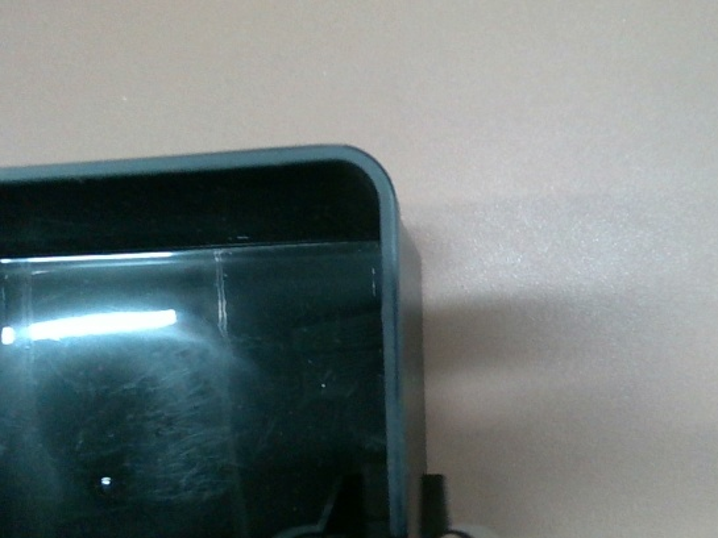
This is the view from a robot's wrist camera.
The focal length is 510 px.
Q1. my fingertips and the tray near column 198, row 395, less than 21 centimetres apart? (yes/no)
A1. yes

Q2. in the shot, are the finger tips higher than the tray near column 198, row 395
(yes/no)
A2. no

